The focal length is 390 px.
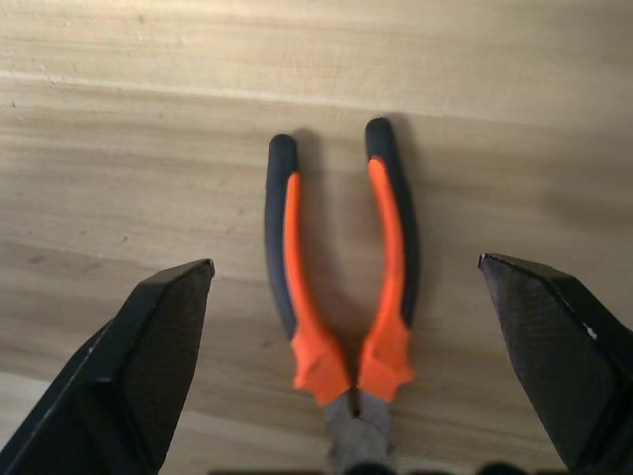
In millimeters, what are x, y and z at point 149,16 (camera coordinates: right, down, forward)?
(-75, -104, 180)

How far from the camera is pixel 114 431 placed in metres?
0.062

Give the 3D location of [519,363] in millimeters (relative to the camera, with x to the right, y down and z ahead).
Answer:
(46, 28, 85)

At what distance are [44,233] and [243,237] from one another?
94 millimetres

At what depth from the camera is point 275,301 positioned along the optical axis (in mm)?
143

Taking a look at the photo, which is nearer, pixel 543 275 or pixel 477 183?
pixel 543 275

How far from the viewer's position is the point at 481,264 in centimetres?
10.8

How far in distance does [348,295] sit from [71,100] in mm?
158

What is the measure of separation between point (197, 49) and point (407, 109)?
0.098 m

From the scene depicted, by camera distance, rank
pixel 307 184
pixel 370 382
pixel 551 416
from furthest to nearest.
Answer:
pixel 307 184, pixel 370 382, pixel 551 416

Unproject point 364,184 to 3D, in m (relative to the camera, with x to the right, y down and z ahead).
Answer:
(0.022, -0.022, 0.159)

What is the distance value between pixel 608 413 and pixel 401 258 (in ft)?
0.268

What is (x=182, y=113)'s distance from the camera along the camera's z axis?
0.567 feet

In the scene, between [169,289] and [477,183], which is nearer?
[169,289]

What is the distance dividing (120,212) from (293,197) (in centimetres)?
8.1

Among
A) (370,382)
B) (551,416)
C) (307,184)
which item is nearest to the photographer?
(551,416)

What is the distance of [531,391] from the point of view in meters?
0.081

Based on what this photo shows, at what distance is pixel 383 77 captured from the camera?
164 millimetres

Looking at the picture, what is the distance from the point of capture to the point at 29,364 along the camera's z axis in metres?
0.168

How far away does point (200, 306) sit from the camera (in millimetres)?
95

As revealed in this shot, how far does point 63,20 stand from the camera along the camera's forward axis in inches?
7.34

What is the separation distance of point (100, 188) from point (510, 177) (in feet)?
0.572
